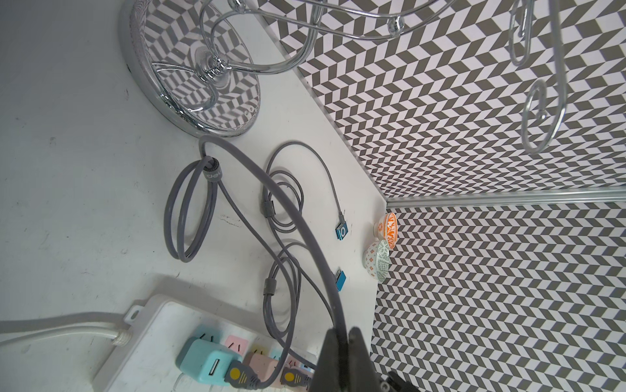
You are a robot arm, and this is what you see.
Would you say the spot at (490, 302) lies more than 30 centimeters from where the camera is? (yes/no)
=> Yes
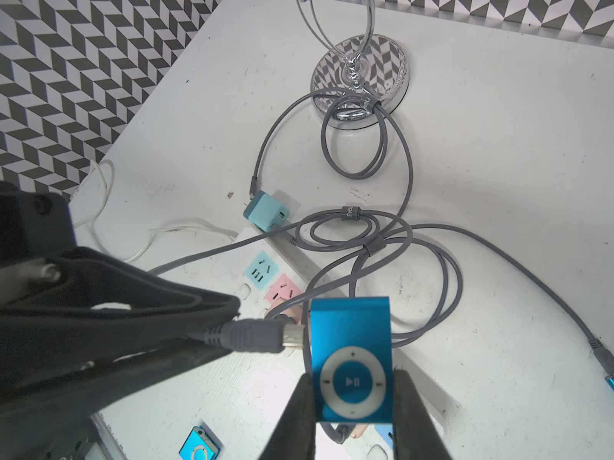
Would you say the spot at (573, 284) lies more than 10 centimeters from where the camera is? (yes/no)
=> Yes
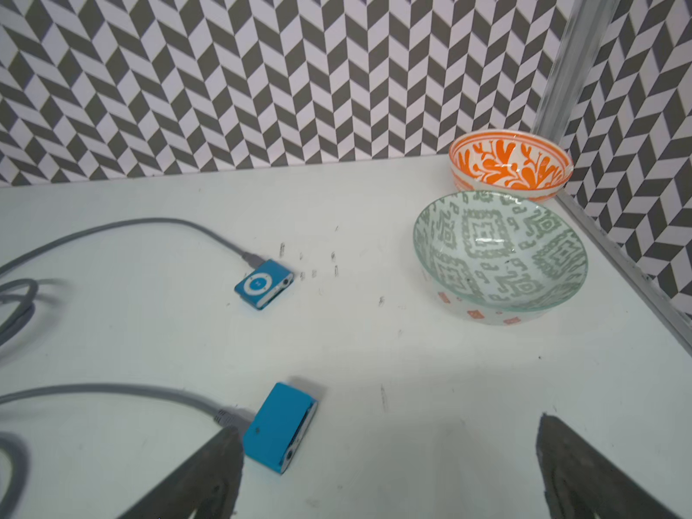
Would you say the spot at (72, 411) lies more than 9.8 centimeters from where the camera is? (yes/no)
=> Yes
